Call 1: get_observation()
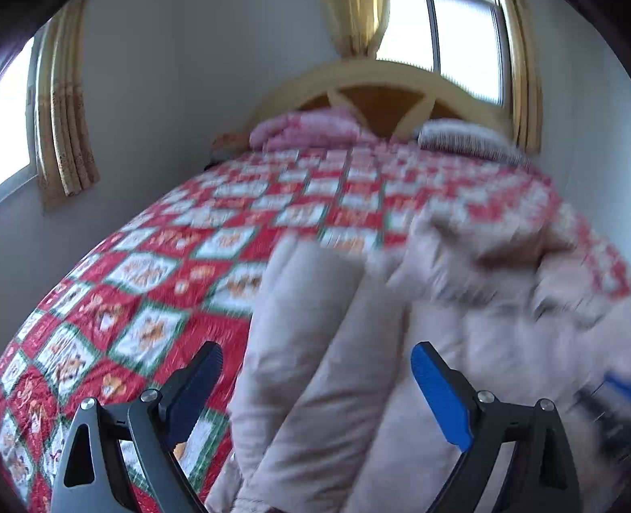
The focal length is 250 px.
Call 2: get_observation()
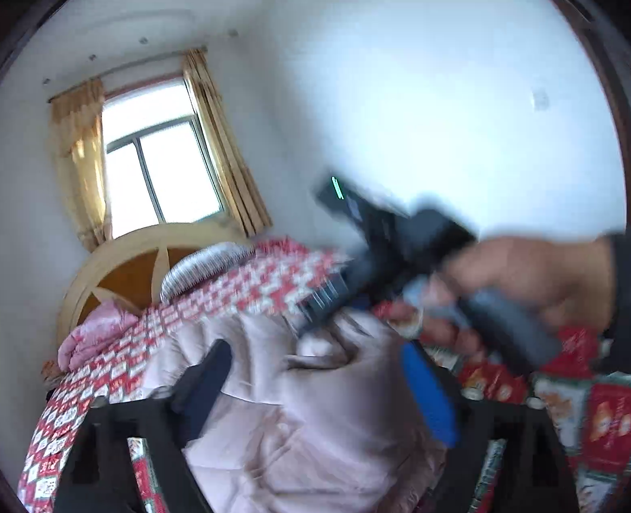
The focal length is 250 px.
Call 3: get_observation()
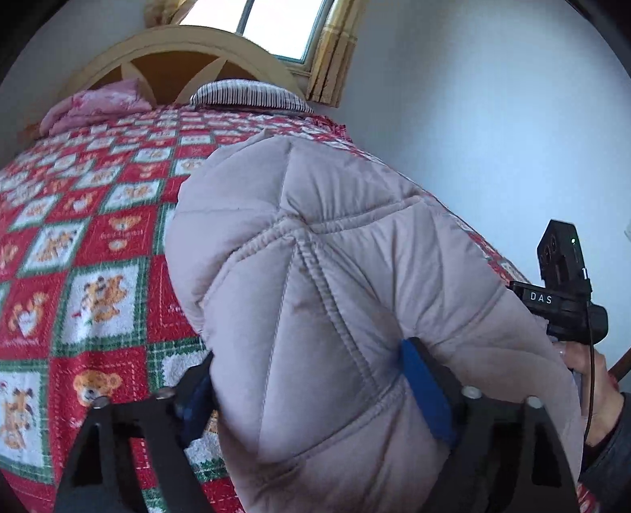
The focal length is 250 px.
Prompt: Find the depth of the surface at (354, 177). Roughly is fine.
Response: 14 cm

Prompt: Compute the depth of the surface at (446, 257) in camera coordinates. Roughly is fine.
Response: 13 cm

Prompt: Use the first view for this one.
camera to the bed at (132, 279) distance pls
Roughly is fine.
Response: 30 cm

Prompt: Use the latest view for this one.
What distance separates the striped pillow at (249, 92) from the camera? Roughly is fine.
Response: 100 cm

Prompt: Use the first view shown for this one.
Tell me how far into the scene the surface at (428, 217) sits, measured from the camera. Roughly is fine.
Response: 23 cm

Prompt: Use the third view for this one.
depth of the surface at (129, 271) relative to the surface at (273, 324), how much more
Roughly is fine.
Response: 8 cm

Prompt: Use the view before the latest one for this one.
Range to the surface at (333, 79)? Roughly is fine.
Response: 135 cm

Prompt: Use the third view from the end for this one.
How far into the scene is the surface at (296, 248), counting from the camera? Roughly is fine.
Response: 20 cm

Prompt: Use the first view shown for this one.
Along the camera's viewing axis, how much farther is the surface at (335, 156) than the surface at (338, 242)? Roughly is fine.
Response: 52 cm

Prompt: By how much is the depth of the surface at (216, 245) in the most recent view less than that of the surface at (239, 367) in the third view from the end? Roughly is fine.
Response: 8 cm

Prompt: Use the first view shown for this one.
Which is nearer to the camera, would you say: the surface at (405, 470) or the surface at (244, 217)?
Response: the surface at (405, 470)

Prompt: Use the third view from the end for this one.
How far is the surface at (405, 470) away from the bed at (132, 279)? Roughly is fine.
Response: 39 cm

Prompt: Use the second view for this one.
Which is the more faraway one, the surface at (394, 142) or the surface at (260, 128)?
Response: the surface at (260, 128)

